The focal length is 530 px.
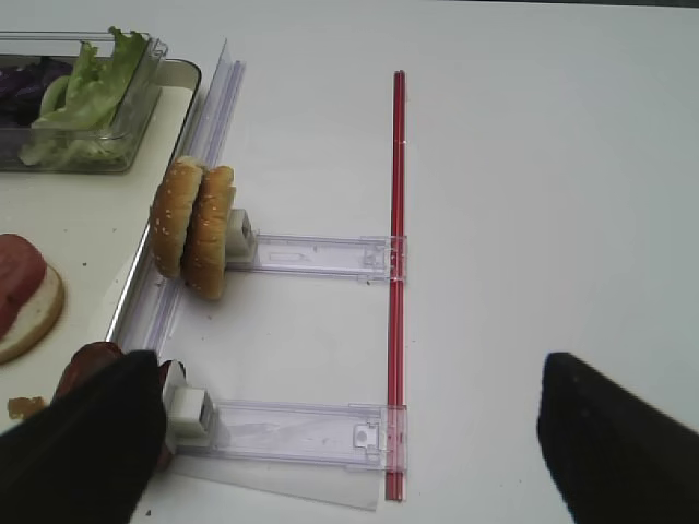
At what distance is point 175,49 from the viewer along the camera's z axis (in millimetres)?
557

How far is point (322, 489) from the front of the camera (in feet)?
1.021

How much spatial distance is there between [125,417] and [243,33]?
546 millimetres

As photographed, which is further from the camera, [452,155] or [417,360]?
[452,155]

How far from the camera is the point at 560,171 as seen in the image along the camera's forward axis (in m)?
0.457

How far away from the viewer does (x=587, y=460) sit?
0.099m

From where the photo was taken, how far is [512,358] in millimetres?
358

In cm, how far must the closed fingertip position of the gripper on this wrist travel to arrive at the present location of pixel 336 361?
24.2

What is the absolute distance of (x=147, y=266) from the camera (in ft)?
1.297

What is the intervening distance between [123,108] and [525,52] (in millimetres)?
394

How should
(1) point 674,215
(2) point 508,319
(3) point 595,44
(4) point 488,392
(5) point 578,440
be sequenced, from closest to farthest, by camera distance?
(5) point 578,440, (4) point 488,392, (2) point 508,319, (1) point 674,215, (3) point 595,44

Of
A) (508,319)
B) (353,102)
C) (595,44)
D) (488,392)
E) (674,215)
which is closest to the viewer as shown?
(488,392)

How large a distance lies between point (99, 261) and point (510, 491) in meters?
0.322

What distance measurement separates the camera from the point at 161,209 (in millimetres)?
325

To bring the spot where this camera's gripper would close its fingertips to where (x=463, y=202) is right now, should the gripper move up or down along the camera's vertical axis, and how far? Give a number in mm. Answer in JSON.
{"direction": "up", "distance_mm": 68}

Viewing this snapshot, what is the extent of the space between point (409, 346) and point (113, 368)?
0.274m

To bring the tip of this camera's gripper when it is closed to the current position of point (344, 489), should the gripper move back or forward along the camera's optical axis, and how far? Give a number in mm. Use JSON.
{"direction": "forward", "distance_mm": 192}

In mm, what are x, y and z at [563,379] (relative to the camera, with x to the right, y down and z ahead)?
(42, 27, 108)

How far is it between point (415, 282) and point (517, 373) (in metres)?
0.094

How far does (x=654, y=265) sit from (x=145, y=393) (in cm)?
39.5

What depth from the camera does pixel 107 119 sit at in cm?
43.9

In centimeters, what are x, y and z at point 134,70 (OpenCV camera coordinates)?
(-18.8, -15.1, 46.5)

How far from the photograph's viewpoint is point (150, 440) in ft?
0.371

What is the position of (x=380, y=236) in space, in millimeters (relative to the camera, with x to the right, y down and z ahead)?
(22, -7, 418)

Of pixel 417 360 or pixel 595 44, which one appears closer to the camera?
pixel 417 360

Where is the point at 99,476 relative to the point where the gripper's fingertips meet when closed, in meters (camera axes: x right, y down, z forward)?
(-0.044, 0.008, -0.025)

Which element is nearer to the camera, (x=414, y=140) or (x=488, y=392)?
(x=488, y=392)
